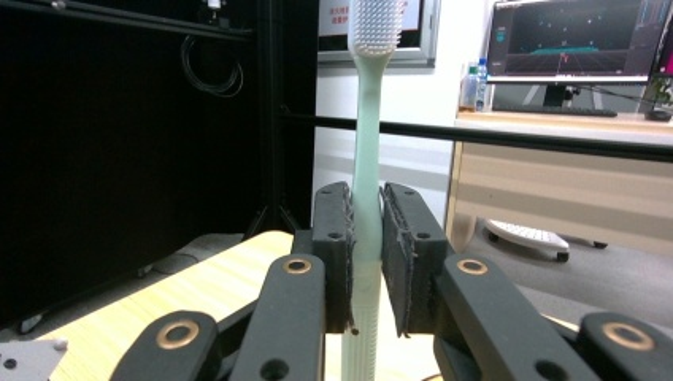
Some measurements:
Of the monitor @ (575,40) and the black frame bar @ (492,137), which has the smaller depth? black frame bar
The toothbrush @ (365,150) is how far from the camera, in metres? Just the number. 0.1
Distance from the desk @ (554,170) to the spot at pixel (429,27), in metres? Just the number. 0.7
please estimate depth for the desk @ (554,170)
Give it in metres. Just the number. 1.3
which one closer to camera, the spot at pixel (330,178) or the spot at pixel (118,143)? spot at pixel (118,143)
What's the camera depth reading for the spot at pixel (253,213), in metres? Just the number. 1.7
